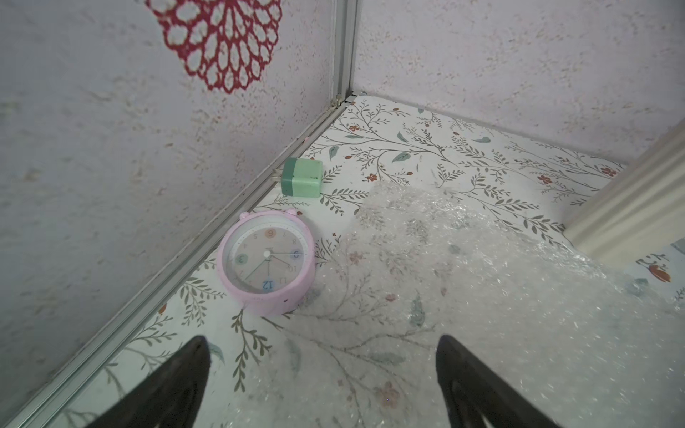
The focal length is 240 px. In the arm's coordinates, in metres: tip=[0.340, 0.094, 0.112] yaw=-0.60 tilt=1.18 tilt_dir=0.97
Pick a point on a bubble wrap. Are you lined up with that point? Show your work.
Bubble wrap: at (426, 272)
Where the gripper would land if it went straight down: (326, 385)
Error right in the image ≈ 0.094 m
Error up in the image ≈ 0.082 m
Image right, in the arm's axes = (cos(yaw), sin(yaw)) = (cos(-0.60), sin(-0.60)) = (0.825, -0.565)
Image up, in the arm's axes = (-sin(yaw), cos(yaw)) = (0.565, 0.825)
Move = error right × image right + error up × image up = 0.094 × (0.825, -0.565) + 0.082 × (0.565, 0.825) = (0.124, 0.015) m
Target = tip + move = (0.340, 0.094) + (0.124, 0.015) = (0.464, 0.109) m
Distance to move = √(0.124² + 0.015²) = 0.125 m
Lined up (within 0.02 m)? 0.125 ≥ 0.02, so no
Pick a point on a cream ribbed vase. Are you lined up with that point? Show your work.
Cream ribbed vase: at (603, 234)
Where the gripper would land if it went straight down: (326, 385)
Error right in the image ≈ 0.254 m
Error up in the image ≈ 0.105 m
Image right, in the arm's axes = (cos(yaw), sin(yaw)) = (cos(-0.60), sin(-0.60)) = (0.825, -0.565)
Image up, in the arm's axes = (-sin(yaw), cos(yaw)) = (0.565, 0.825)
Move = error right × image right + error up × image up = 0.254 × (0.825, -0.565) + 0.105 × (0.565, 0.825) = (0.269, -0.057) m
Target = tip + move = (0.340, 0.094) + (0.269, -0.057) = (0.609, 0.037) m
Distance to move = √(0.269² + (-0.057)²) = 0.275 m
Lined up (within 0.02 m)? 0.275 ≥ 0.02, so no
